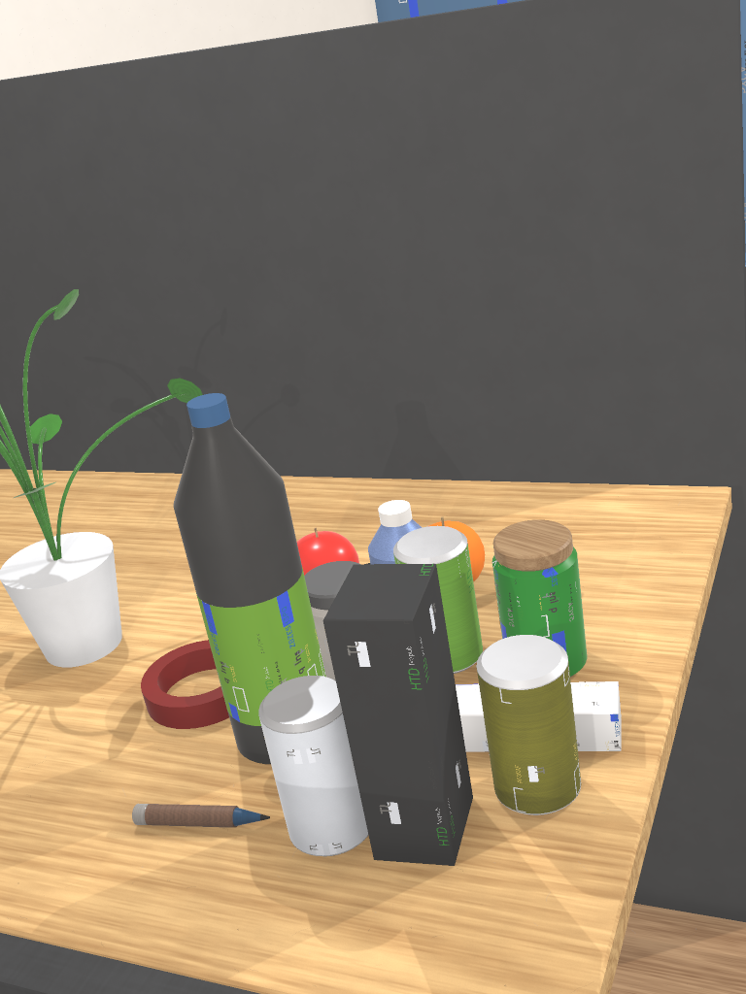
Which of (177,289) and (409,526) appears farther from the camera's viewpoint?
(177,289)

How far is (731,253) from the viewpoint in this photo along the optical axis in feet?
4.005

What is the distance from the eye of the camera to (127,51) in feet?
10.940

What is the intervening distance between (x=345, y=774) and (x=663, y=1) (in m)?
0.822

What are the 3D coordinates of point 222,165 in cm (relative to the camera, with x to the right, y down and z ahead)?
(-18.5, -40.8, 139.9)

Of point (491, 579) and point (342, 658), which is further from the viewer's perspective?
point (491, 579)

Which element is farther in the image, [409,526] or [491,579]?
[491,579]

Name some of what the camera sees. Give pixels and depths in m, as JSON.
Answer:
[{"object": "bottle", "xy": [244, 569], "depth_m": 0.871}, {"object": "jar", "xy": [540, 585], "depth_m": 0.941}]

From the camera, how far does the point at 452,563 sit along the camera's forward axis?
97.8 cm

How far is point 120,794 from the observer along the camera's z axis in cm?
94.9

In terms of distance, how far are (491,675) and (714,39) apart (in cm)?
71.4

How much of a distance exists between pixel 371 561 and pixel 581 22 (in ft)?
1.964

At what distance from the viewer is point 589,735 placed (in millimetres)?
894

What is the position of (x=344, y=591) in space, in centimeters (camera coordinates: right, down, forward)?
(-1.9, 6.4, 77.1)

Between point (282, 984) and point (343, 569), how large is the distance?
0.380 meters

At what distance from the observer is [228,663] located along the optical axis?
916mm

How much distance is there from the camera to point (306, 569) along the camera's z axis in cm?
114.2

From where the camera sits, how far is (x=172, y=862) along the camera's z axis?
0.865 meters
